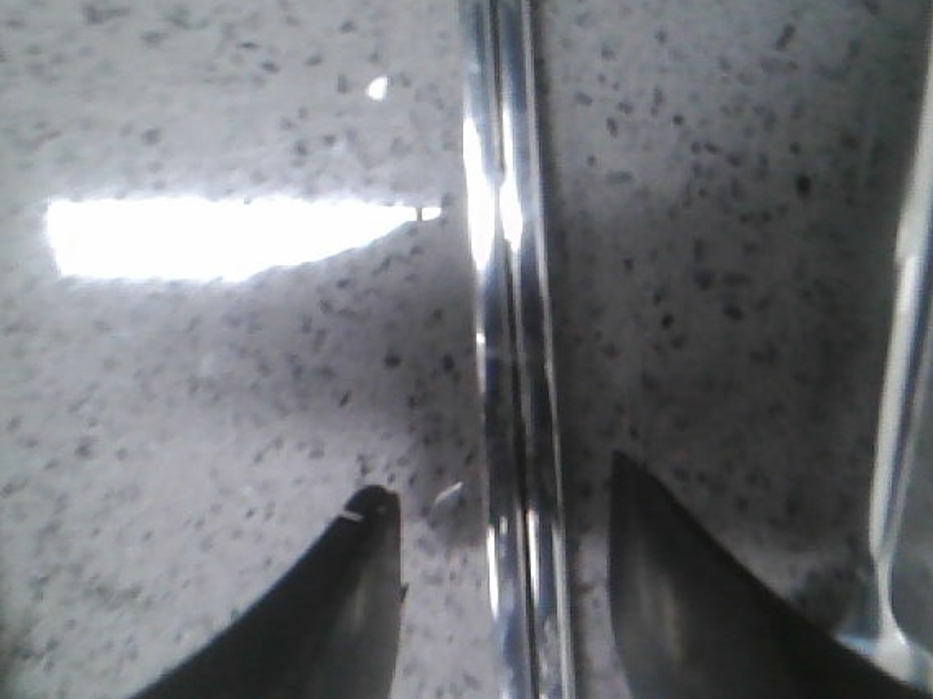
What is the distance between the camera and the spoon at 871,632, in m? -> 0.141 metres from the camera.
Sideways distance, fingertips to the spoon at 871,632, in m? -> My estimate is 0.062 metres to the right.
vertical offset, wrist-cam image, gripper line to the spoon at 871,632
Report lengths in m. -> Jog 0.029 metres down.
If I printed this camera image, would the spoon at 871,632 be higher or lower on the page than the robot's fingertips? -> In the camera image, the spoon at 871,632 appears lower than the robot's fingertips.
